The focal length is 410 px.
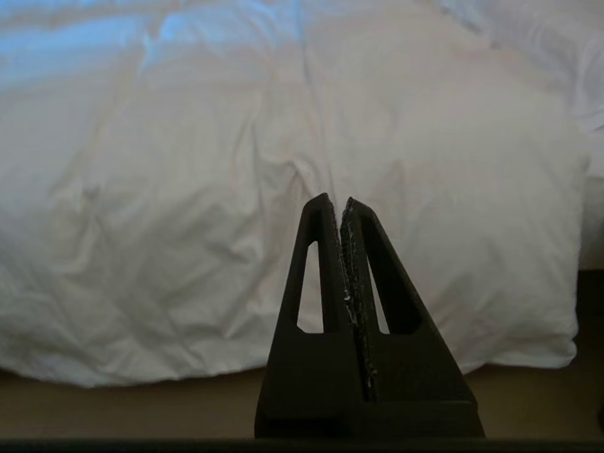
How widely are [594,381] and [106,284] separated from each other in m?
1.095

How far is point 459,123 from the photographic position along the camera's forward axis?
61.1 cm

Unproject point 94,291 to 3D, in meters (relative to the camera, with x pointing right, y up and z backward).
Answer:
(-0.344, -0.108, -0.680)

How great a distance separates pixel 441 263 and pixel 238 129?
0.392 metres

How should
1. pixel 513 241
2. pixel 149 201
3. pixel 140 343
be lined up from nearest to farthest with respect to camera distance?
pixel 513 241 < pixel 149 201 < pixel 140 343

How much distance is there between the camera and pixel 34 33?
1108 mm

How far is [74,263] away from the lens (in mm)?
655

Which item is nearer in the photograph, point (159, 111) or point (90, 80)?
point (159, 111)

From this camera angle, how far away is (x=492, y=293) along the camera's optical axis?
2.020 ft

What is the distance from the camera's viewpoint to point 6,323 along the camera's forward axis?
67.0 centimetres

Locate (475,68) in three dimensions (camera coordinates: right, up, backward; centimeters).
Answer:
(30.3, 27.6, -70.1)

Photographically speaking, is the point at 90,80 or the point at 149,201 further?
the point at 90,80

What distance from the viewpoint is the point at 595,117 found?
0.704 metres

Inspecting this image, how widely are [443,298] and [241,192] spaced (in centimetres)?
36.1

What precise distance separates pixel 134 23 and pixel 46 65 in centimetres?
32.6

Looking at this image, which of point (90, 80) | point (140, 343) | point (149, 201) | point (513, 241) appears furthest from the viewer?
point (90, 80)

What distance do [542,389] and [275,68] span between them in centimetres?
95.0

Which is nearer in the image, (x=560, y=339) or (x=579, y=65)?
(x=560, y=339)

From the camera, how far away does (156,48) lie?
99.1 cm

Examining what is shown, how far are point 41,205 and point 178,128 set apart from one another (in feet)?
0.801

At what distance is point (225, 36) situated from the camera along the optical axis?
1.039 meters

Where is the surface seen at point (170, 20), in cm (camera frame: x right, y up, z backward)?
(-37.3, 58.7, -116.4)

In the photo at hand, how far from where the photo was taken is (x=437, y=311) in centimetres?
65.3
